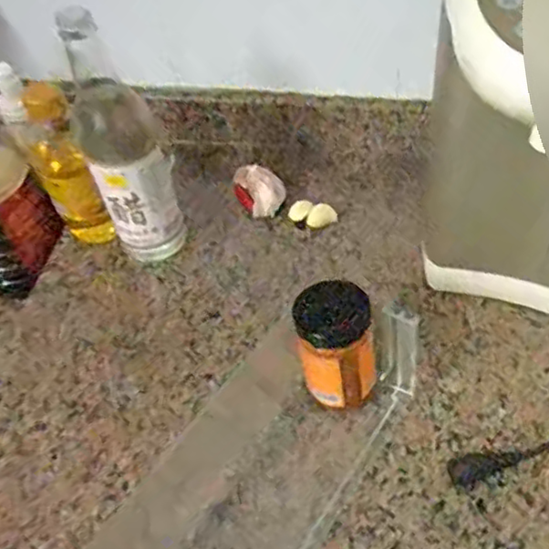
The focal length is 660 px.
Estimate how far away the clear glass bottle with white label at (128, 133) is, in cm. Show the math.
Edges: (60, 10), (172, 256)
Actual size ≈ 24.7 cm
Apparent size = sqrt((172 - 60)^2 + (256 - 10)^2) = 270 px
Distance from the camera = focal length * actual size / apparent size = 660 * 24.7 / 270 = 60.4 cm
